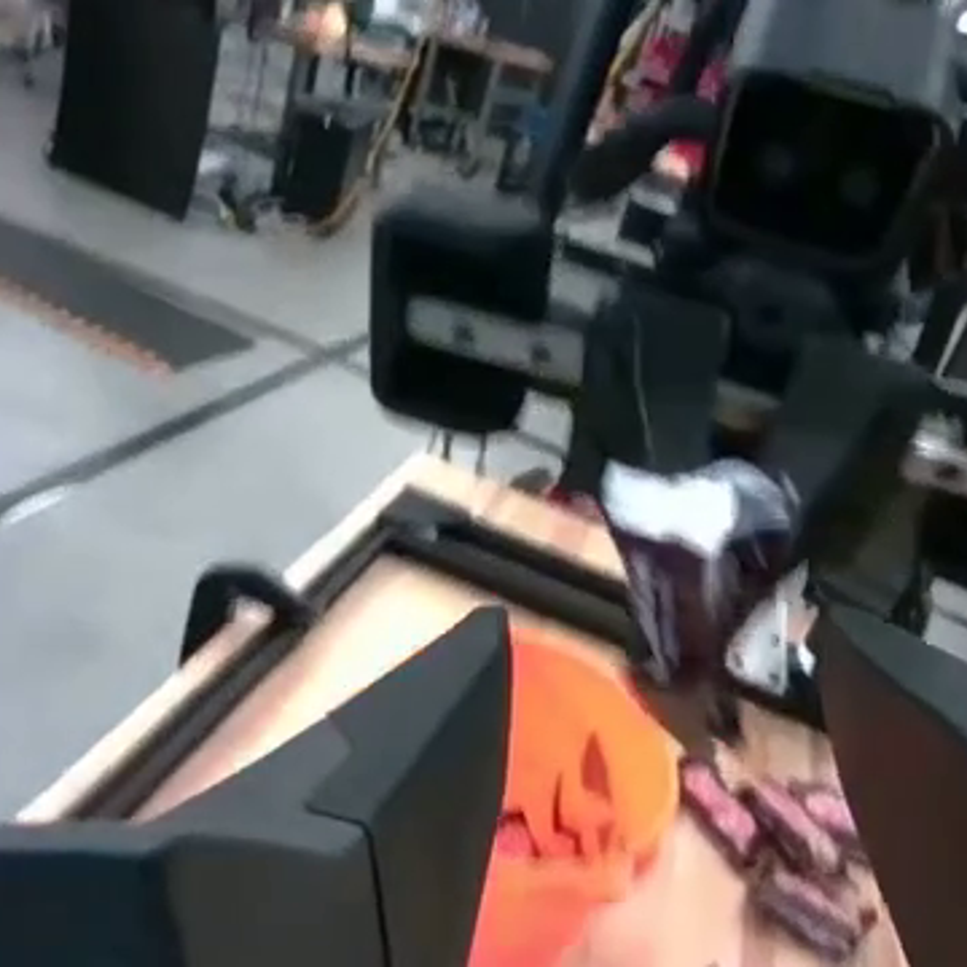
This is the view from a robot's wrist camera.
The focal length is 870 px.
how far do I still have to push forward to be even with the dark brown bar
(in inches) 1.4
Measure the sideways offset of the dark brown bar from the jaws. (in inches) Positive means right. 0.3
